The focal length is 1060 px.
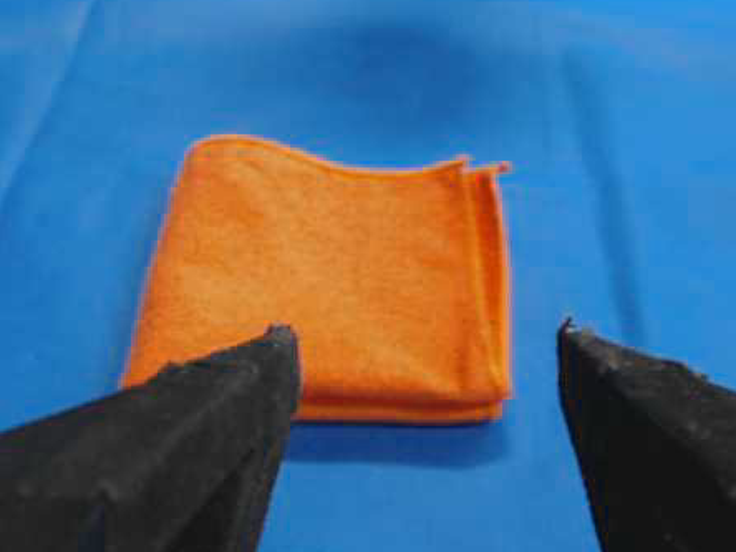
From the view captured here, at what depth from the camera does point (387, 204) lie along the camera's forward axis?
482 millimetres

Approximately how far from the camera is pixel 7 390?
1.360 ft

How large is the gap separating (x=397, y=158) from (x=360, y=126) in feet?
0.108

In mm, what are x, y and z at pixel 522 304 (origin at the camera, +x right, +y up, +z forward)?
(67, -12, 457)

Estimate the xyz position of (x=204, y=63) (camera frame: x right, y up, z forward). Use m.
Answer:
(-0.091, 0.118, 0.595)

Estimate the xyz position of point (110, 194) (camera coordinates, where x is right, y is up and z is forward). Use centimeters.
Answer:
(-12.2, 3.9, 50.7)

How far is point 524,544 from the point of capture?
36.7cm

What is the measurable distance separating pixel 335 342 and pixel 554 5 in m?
0.338

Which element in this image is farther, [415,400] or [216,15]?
[216,15]

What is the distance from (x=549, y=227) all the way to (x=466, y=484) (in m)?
0.158

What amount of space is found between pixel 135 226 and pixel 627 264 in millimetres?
226

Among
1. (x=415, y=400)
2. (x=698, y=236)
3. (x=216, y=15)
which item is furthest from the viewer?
(x=216, y=15)

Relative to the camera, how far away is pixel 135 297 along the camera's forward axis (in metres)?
0.455

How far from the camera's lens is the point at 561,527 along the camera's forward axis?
1.221 ft

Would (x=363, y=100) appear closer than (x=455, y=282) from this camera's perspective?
No

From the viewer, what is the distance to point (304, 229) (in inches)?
18.23

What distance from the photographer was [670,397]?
113 mm

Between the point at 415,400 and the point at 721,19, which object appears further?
the point at 721,19

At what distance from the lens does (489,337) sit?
0.418 meters

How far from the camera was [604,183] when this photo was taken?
1.722 feet

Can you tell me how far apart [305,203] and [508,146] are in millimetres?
127

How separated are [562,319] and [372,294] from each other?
8.4cm

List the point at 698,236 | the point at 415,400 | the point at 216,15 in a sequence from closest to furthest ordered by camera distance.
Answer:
1. the point at 415,400
2. the point at 698,236
3. the point at 216,15
